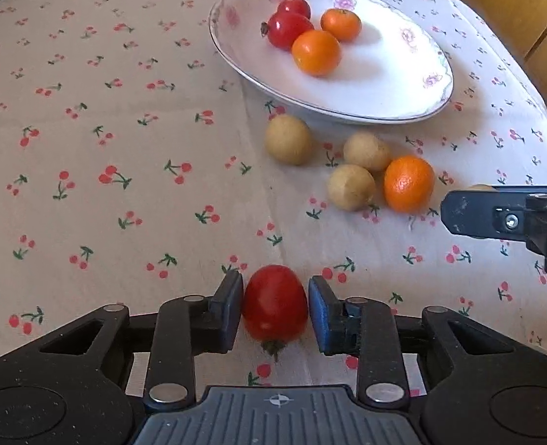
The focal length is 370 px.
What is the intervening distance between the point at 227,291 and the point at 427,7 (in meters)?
0.418

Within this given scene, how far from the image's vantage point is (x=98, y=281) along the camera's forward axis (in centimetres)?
16.2

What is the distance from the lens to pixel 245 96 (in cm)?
23.6

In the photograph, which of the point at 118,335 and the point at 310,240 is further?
the point at 310,240

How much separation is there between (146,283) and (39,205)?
0.076m

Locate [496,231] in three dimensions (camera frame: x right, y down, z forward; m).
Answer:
(0.085, 0.005, 0.121)

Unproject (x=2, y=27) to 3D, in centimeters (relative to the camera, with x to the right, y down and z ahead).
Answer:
(-25.0, -17.2, 23.2)

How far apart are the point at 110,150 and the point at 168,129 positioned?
0.124 feet

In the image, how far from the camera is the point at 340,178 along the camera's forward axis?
19.2 centimetres

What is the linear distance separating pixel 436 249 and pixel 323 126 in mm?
107

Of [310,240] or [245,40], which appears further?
[245,40]

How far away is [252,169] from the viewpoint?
20.9 cm

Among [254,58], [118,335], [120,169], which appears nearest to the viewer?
[118,335]

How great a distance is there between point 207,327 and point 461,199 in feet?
0.362

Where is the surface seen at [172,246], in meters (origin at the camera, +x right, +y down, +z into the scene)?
(-0.050, 0.012, 0.178)

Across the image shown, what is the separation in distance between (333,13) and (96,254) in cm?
25.1

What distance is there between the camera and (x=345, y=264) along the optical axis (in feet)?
0.631

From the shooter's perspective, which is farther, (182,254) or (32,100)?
(32,100)

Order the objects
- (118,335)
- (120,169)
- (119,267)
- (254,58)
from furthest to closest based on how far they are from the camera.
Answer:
(254,58), (120,169), (119,267), (118,335)

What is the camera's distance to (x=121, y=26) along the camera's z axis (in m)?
0.255

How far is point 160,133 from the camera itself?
8.20 inches

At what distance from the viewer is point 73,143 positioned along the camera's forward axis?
0.631ft

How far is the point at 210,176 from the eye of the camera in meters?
0.202
